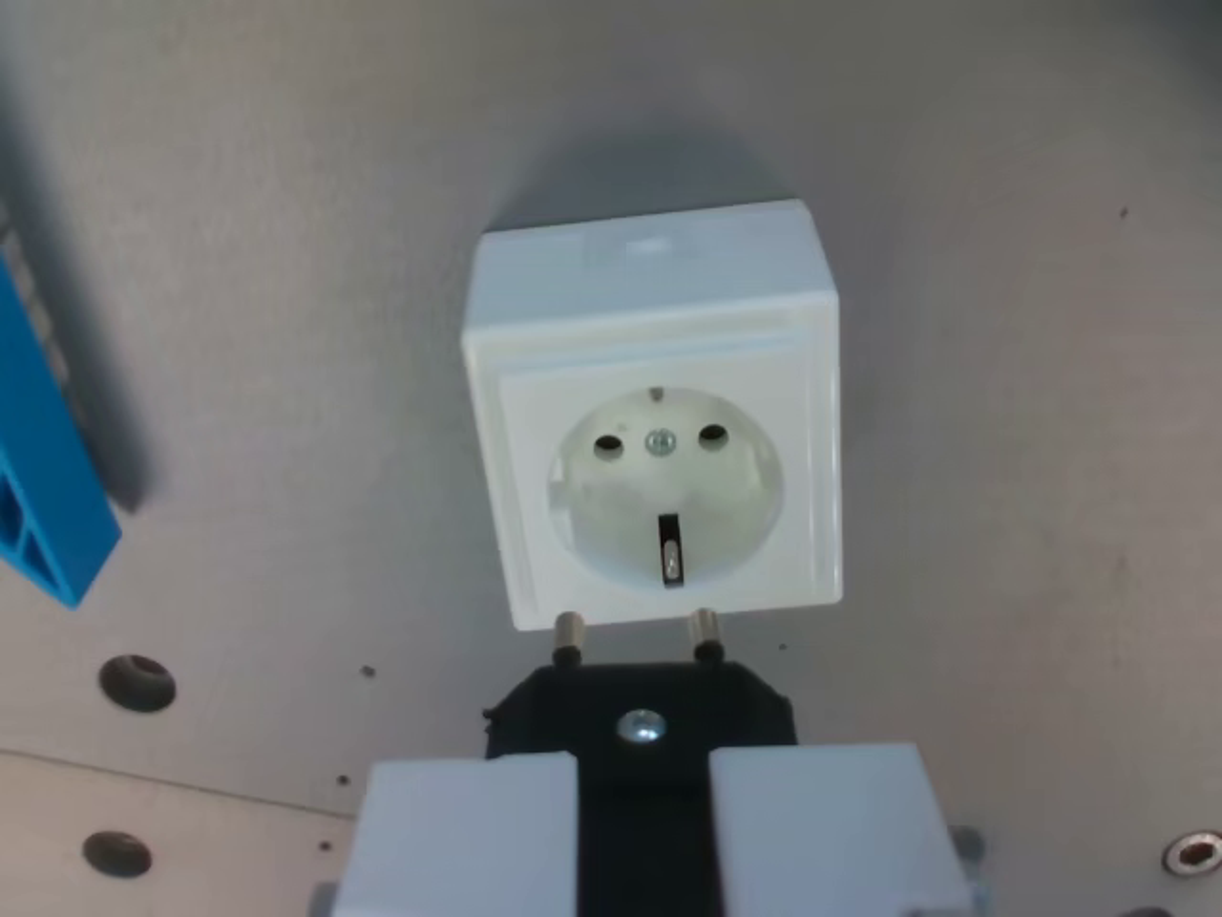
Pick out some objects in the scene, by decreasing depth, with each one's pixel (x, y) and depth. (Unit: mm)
- blue plastic part: [58, 526]; 225 mm
- white power socket: [655, 398]; 198 mm

